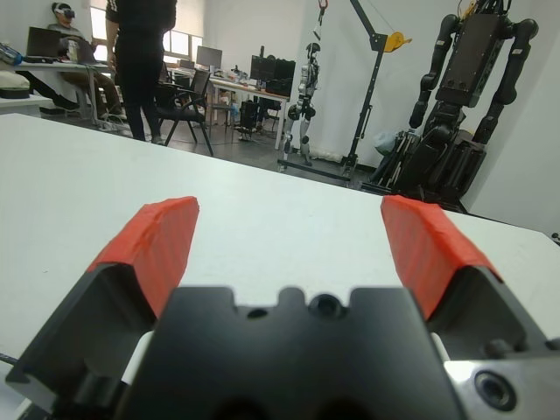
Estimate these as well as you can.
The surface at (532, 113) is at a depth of 2.22 m.
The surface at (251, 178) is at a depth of 0.56 m.
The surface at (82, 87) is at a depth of 2.95 m.
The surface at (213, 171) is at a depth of 0.57 m.
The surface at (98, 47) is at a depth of 3.10 m.
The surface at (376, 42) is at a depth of 2.42 m.
